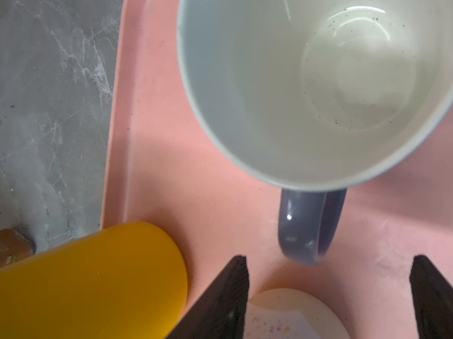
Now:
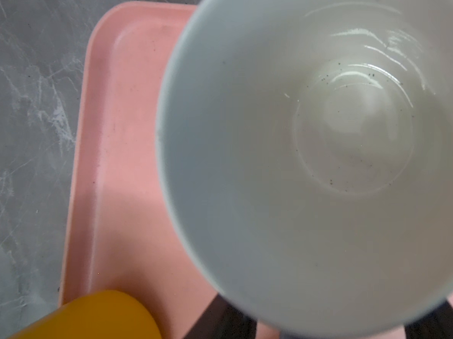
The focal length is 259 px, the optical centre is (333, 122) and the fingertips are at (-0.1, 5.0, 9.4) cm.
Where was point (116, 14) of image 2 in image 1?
out of view
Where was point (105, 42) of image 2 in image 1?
[137, 2]
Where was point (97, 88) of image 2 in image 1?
[130, 44]
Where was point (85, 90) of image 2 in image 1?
[120, 46]
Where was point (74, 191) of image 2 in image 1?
[111, 136]
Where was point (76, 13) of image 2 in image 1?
out of view
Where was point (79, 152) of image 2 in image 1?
[116, 101]
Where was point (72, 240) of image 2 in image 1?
[110, 179]
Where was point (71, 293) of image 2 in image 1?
[110, 222]
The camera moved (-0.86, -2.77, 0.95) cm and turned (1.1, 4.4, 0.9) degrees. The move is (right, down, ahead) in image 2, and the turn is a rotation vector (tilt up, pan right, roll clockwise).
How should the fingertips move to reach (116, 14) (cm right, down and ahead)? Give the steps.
Same point in image 1: out of view, so can't triangulate
Estimated depth ≈ 16.4 cm
Right of the camera ≈ -13.8 cm
Down from the camera ≈ -6.4 cm
Offset = (right, down, depth) - fingertips = (-13.8, -6.4, 16.4) - (-0.1, 5.0, 9.4) = (-13.7, -11.4, 7.0) cm
Between the fingers? no
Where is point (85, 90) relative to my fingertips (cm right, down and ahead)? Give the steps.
Same point in image 1: (120, 46)
Lens distortion: small
With the camera's turn undone = (120, 46) rotated by (-1.1, -4.4, -0.9) degrees = (84, 50)
Shift in y = 50 - 90 = -40 px
Pixels from centre = 50 - 122 = -72 px
Depth = (focal length · move down - pixels from centre · move ahead) / shift = (259 · (-2.77) - (-72) · 0.95) / (-40) = (-717.43 - (-68.4)) / (-40) = -649.03 / (-40) = 16.2 cm
Right of the camera ≈ -15.6 cm
Down from the camera ≈ -1.8 cm
Offset = (right, down, depth) - fingertips = (-15.6, -1.8, 16.2) - (-0.1, 5.0, 9.4) = (-15.5, -6.8, 6.8) cm
Between the fingers? no
